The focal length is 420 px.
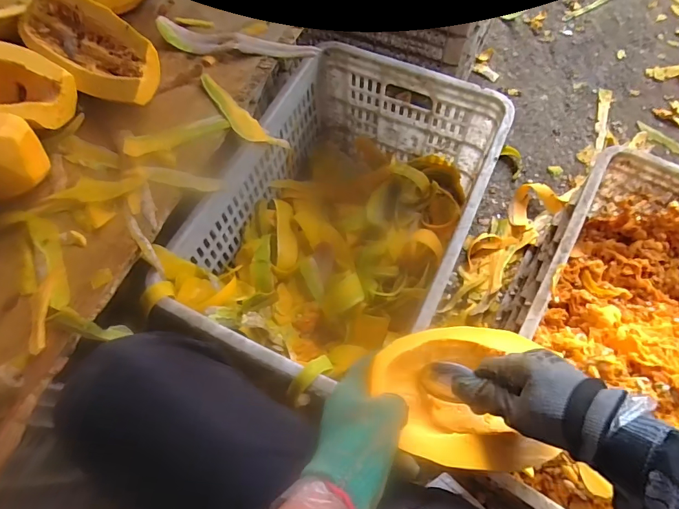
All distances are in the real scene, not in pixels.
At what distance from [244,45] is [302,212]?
12.24 inches

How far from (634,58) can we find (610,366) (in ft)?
3.158

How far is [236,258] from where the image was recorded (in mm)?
762

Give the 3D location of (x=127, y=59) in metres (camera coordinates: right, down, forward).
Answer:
(-0.290, -0.267, 0.575)

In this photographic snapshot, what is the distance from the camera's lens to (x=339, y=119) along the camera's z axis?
36.24 inches

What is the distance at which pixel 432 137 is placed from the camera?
818 millimetres

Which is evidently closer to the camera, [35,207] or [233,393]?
[233,393]

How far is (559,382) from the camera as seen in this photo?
35.7cm

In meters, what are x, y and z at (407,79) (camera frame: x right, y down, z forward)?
(0.119, -0.305, 0.735)

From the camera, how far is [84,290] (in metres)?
0.484

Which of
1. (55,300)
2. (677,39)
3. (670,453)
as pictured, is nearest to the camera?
(670,453)

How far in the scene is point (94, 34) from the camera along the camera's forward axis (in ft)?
1.954

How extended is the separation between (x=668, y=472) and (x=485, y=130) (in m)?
0.587

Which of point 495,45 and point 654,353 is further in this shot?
point 495,45

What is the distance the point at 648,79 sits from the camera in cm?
105.5

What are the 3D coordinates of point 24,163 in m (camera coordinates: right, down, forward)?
(-0.379, -0.109, 0.506)

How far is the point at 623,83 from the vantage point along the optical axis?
1.068m

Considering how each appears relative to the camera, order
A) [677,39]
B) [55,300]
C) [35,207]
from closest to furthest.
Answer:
1. [55,300]
2. [35,207]
3. [677,39]

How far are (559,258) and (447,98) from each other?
332 millimetres

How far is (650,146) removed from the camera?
98.1cm

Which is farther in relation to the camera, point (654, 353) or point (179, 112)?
point (179, 112)

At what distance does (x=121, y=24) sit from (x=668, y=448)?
0.744 m

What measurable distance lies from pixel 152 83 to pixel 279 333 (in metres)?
0.434
